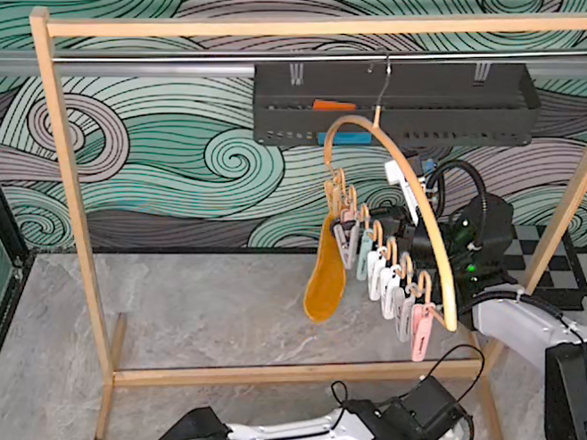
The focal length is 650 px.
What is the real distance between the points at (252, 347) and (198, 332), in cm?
10.0
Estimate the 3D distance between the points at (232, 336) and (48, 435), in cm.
32.8
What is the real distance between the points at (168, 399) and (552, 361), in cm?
61.6
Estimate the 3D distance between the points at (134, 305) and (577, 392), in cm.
78.0
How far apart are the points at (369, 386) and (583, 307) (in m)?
0.43
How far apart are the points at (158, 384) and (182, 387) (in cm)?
3.9
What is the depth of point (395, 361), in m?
1.09
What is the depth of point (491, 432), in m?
0.98
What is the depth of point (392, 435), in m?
0.69
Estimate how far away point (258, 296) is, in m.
1.17
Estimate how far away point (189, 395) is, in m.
1.03
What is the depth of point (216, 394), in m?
1.03
